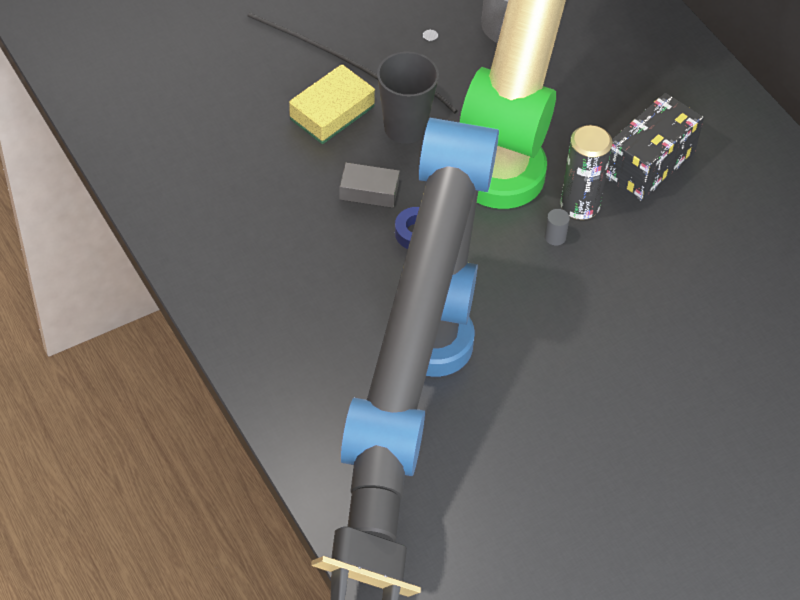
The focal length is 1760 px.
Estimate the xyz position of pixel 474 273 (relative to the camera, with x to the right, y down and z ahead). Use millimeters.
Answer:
(88, -31, 2083)

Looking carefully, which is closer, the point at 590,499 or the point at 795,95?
the point at 590,499

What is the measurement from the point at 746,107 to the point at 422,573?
87.0 cm

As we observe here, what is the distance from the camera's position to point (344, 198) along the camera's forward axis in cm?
234.1

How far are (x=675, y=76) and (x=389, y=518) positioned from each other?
905mm

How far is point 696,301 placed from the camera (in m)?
2.26

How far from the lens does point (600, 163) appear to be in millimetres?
2247

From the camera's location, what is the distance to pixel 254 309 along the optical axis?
2.23m

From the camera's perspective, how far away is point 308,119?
2389 mm

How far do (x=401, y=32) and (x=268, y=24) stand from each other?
19.2cm

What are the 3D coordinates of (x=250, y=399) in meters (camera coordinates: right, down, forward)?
(-0.183, 0.122, 2.151)

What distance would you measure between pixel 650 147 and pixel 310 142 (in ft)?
1.51

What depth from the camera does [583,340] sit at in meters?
2.22

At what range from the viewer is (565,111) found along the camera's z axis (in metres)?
2.45

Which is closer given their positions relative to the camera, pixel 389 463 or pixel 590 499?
pixel 389 463

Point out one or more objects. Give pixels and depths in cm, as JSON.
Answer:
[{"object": "box", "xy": [653, 146], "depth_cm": 232.3}, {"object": "cylinder", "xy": [557, 227], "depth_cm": 228.1}]

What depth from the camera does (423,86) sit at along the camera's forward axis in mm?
2392
